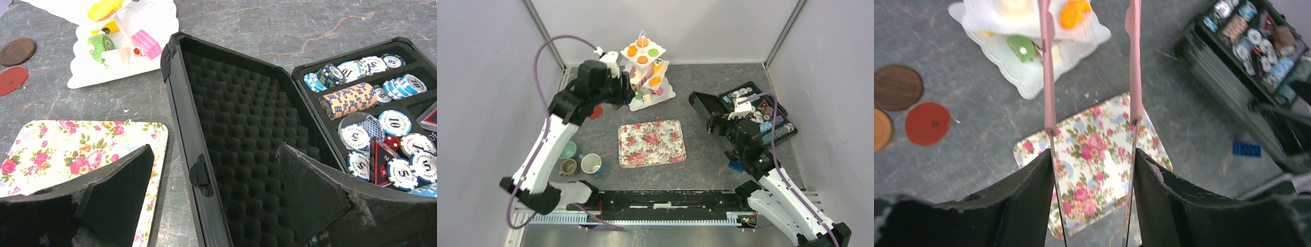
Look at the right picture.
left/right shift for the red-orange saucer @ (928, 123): left 32.1 cm
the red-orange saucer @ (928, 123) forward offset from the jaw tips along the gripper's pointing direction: 19.4 cm
